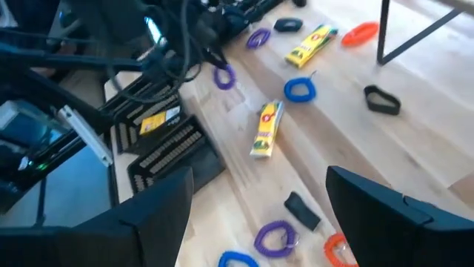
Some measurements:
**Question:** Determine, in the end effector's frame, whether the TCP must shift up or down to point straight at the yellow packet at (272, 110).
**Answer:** down

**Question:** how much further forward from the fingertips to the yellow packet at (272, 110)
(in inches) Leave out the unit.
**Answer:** 11

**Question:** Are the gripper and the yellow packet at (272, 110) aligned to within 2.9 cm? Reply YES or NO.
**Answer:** NO

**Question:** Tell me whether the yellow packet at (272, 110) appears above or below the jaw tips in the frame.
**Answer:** above

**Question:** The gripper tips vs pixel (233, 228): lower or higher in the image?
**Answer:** higher

